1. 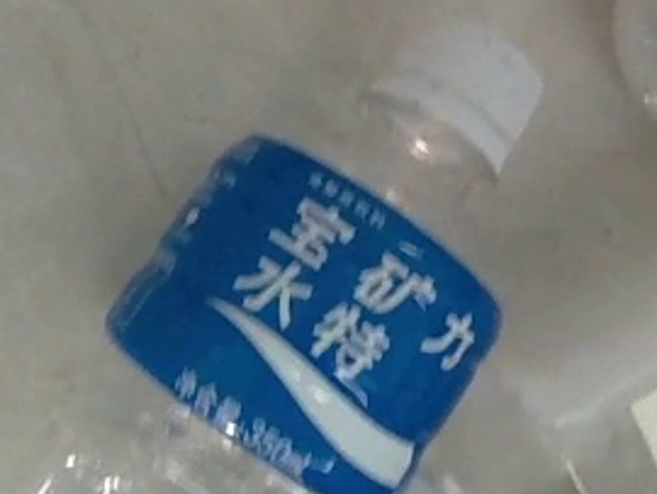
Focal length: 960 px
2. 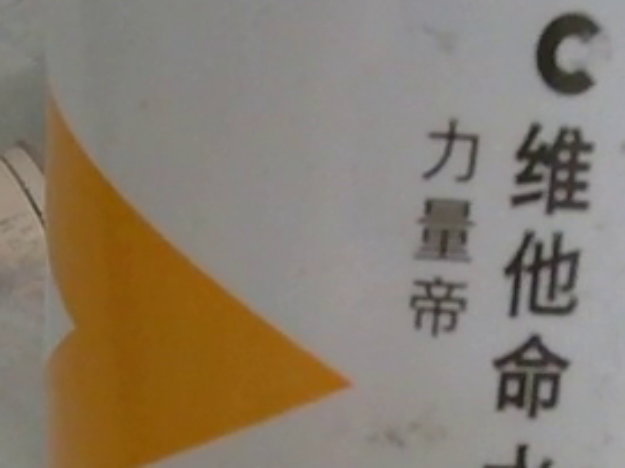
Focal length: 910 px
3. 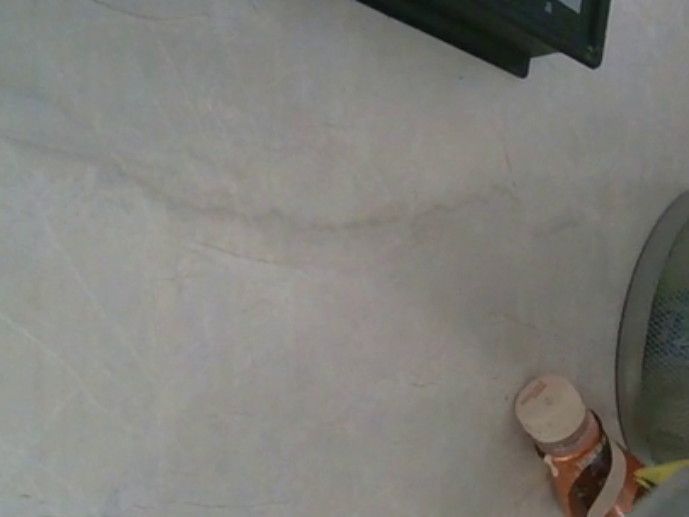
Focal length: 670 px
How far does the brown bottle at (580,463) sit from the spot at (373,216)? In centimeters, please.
17 cm.
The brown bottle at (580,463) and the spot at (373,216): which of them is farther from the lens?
The brown bottle at (580,463).
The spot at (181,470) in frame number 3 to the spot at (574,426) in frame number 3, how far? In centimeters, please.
20 cm.
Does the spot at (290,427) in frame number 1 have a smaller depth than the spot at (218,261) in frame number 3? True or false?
True.
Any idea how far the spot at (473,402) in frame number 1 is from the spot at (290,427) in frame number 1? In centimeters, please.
8 cm.
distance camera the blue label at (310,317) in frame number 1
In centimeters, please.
16 cm.
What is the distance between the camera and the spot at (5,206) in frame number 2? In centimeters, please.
21 cm.
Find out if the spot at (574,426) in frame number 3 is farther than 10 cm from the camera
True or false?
True.
